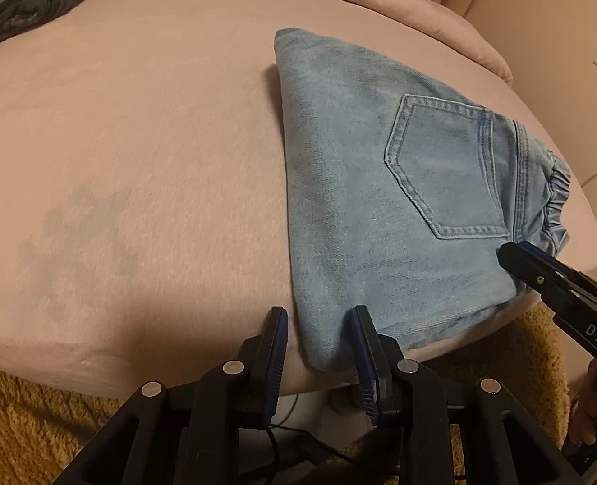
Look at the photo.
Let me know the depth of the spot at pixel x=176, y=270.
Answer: 10.5cm.
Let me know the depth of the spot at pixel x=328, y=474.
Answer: 22.9cm.
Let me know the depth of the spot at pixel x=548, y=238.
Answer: 15.5cm.
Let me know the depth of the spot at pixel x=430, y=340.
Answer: 12.8cm.
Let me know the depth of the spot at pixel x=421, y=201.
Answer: 14.6cm.
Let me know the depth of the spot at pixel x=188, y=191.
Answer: 12.3cm.
